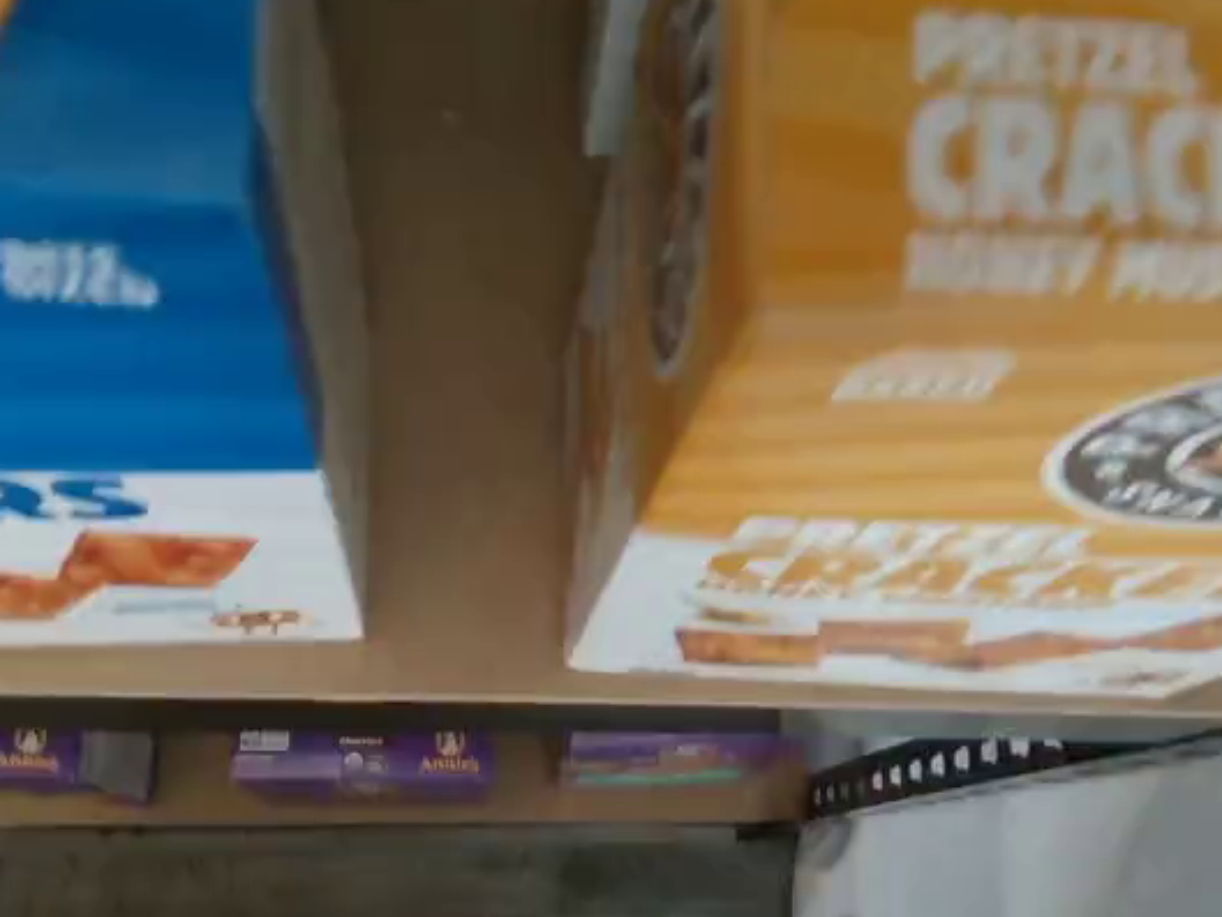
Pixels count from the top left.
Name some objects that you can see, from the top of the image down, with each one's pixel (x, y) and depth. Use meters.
- purple box: [590, 758]; 0.814 m
- purple box: [446, 763]; 0.752 m

